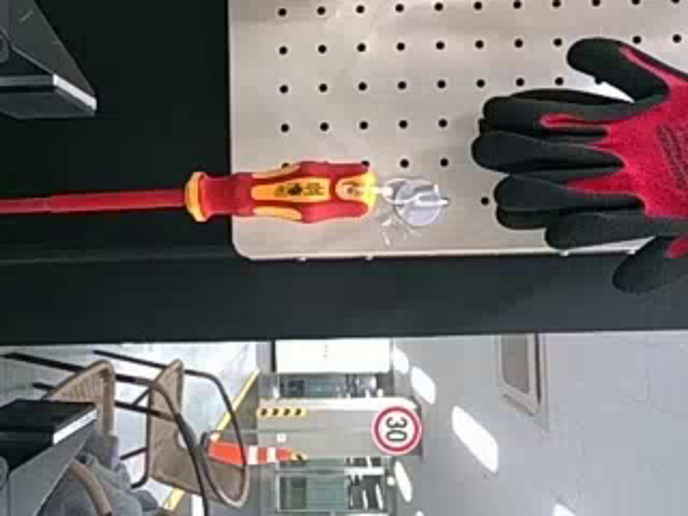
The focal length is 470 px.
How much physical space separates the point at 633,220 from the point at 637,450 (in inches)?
77.87

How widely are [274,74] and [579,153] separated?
0.220 meters

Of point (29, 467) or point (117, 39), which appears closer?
point (29, 467)

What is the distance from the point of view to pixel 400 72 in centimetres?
36.3

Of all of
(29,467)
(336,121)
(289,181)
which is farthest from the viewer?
(336,121)

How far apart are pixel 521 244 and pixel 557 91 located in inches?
4.35

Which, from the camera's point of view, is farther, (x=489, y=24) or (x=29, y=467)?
(x=489, y=24)

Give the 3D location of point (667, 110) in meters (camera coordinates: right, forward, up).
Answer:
(0.190, 0.289, 0.087)

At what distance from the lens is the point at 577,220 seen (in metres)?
0.266

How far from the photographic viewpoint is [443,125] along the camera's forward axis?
37.0 cm

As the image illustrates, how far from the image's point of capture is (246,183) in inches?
9.87

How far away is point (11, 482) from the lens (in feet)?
0.304

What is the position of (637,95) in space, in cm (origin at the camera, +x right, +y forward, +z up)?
(18.1, 30.1, 10.1)

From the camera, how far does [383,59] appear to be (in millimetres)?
362

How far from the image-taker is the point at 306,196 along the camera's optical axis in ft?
0.822

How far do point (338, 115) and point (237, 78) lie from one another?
0.272 ft

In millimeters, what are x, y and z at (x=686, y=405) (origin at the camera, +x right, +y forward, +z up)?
(1155, 1665, -499)

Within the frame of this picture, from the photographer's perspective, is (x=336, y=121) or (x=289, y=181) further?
(x=336, y=121)

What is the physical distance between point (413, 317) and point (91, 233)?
0.879ft

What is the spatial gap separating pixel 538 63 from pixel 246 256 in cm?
27.1

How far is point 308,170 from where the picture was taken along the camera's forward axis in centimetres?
25.3

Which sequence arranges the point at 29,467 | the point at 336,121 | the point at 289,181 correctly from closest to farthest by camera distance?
the point at 29,467 → the point at 289,181 → the point at 336,121

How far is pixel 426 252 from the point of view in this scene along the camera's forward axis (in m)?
0.364
